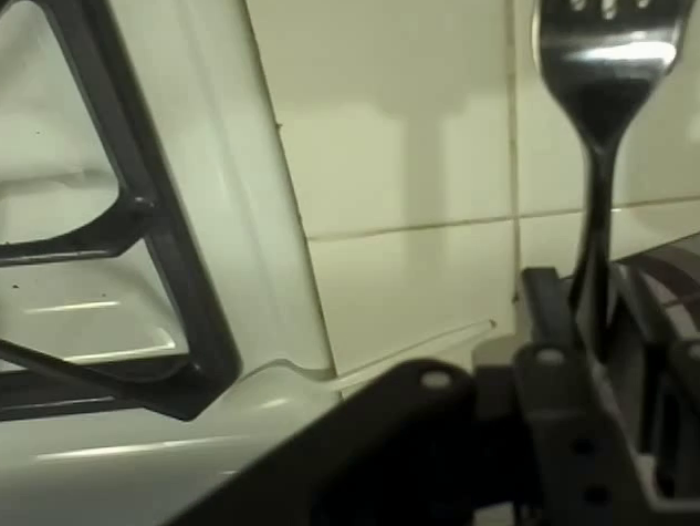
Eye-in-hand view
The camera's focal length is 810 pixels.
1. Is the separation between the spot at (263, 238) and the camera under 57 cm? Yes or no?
yes
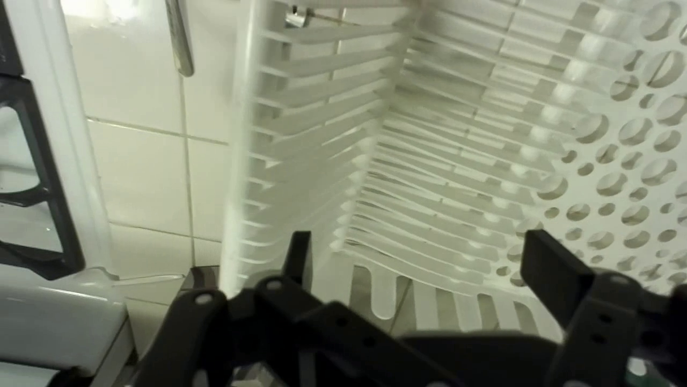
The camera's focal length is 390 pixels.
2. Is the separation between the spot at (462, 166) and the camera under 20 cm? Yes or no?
no
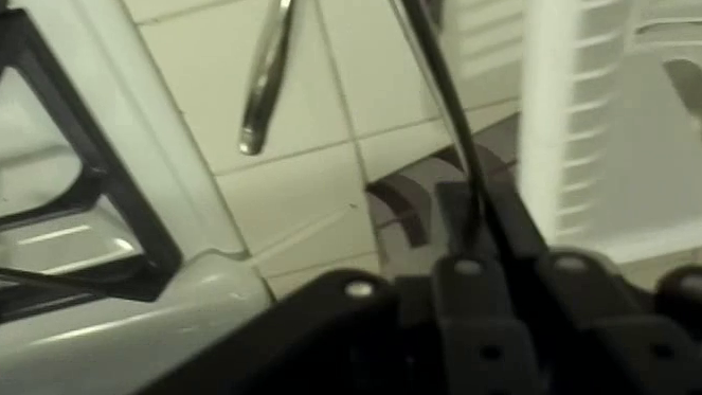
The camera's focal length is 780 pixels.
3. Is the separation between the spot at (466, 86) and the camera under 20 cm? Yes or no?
no
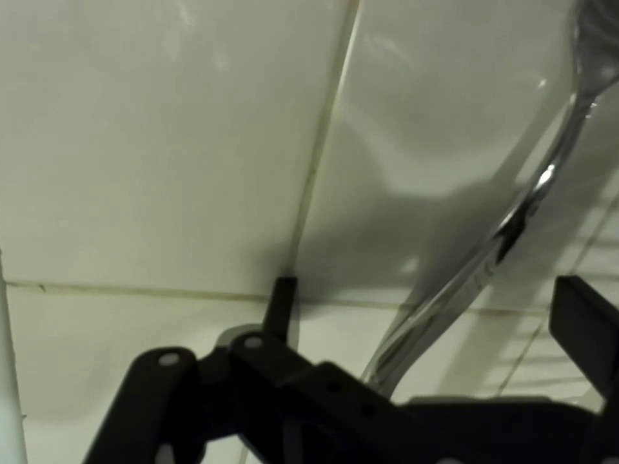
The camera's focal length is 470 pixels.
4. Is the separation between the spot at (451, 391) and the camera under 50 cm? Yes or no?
yes
